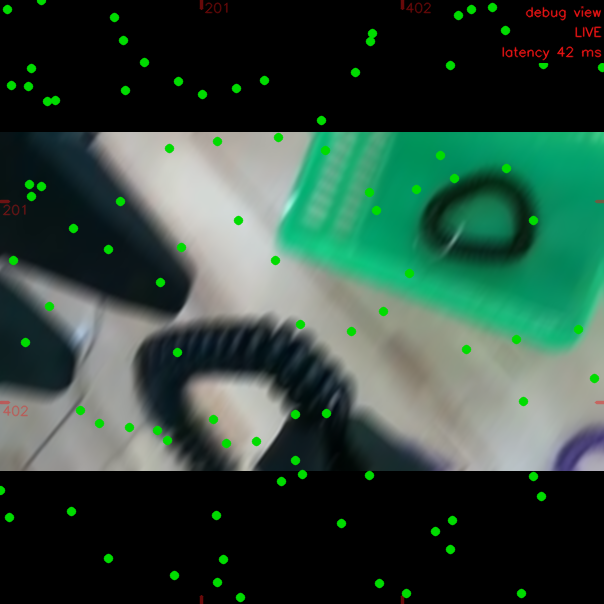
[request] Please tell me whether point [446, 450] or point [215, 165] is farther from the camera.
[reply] Point [215, 165]
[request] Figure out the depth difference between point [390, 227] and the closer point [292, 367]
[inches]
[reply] 9.9 inches
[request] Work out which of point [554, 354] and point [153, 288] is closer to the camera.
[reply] Point [153, 288]
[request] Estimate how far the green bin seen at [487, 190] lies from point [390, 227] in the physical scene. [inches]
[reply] 2.1 inches
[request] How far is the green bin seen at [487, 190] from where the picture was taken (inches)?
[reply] 13.0 inches
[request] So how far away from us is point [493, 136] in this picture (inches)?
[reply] 13.2 inches
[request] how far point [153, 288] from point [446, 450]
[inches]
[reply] 9.5 inches
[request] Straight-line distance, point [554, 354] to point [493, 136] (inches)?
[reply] 4.6 inches
